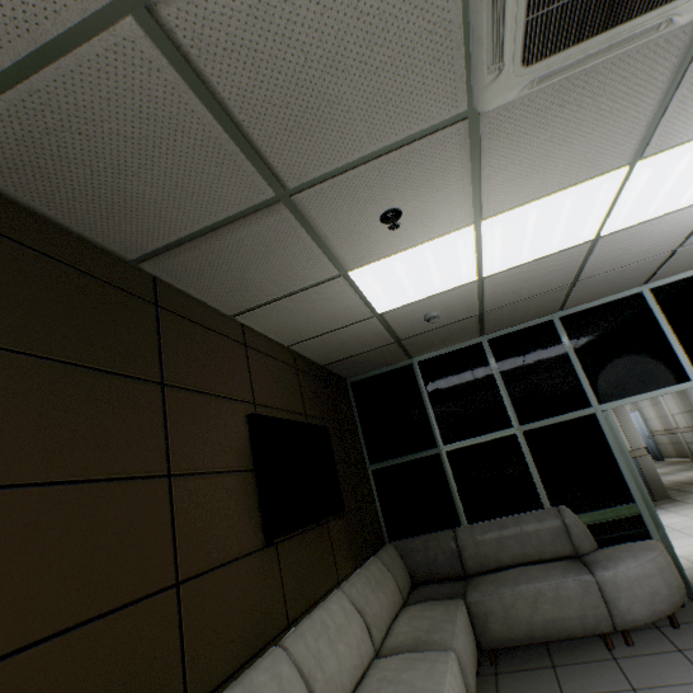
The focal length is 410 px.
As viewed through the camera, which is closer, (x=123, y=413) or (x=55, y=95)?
(x=55, y=95)

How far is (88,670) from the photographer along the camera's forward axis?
1.48 metres

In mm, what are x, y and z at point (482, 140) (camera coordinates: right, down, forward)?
(696, -1059, 2043)

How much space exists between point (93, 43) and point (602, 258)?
13.8ft

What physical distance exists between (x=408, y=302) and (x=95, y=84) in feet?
9.47

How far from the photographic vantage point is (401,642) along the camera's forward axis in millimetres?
3297

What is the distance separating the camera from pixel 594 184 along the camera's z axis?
267 cm

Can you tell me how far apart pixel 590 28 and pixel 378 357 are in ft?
13.2

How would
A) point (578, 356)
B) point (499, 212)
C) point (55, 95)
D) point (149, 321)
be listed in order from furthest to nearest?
point (578, 356) → point (499, 212) → point (149, 321) → point (55, 95)

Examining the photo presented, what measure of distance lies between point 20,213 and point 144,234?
1.67ft

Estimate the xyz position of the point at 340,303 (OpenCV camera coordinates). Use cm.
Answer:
(-5, -38, 349)

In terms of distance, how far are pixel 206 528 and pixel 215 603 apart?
0.36 meters

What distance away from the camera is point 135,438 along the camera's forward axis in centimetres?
199

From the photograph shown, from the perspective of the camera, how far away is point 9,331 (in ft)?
5.13

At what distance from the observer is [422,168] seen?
2133mm

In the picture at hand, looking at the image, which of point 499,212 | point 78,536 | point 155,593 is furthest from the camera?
point 499,212

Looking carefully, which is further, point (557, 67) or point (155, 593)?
point (155, 593)

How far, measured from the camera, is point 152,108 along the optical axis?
4.88 ft

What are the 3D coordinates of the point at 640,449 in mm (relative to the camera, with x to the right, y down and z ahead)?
(6864, 2392, 9644)

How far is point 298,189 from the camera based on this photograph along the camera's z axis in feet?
6.85

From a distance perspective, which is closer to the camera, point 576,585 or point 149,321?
point 149,321

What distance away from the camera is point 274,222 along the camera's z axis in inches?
89.4

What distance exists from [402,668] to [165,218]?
3223 millimetres
